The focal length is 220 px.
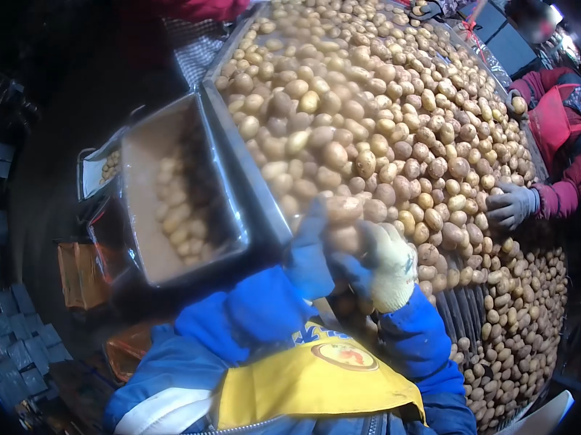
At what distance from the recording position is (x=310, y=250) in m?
0.280

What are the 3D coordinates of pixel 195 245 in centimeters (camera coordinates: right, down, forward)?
(-26.3, 7.7, 58.0)

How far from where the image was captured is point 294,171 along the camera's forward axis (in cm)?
43.4

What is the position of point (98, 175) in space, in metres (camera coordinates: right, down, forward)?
(-0.750, -0.165, 0.624)

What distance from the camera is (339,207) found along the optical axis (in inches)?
11.10

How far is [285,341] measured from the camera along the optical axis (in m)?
0.279

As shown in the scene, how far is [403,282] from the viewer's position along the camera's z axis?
0.257 m

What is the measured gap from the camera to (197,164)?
2.108ft

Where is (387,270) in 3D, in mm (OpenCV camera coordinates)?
(120, 67, 255)

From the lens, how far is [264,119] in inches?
17.38

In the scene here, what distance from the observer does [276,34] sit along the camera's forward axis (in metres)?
0.518

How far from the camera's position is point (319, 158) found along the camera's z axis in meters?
0.422
